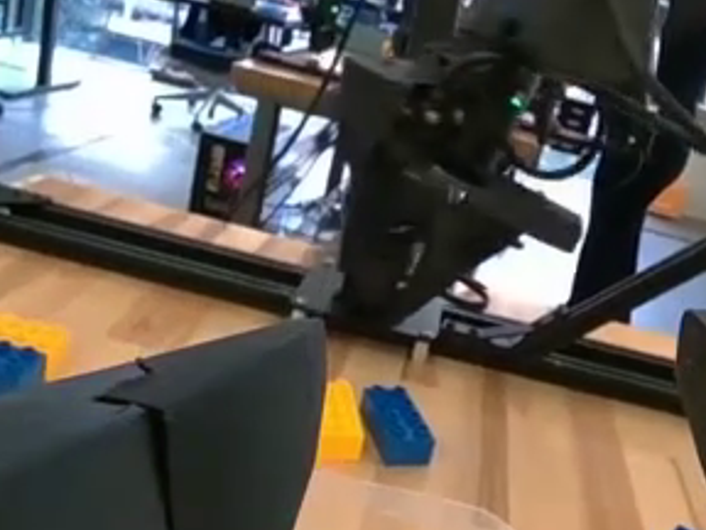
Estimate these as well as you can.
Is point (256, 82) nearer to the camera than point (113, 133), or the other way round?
Should be point (256, 82).
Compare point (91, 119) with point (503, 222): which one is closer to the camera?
Point (503, 222) is the nearer one.
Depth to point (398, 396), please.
0.6 meters or so.
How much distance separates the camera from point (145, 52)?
I'd say 4.4 meters.
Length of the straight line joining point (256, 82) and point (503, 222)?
Close to 1.6 meters.
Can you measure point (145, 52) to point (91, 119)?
Looks like 0.6 meters.
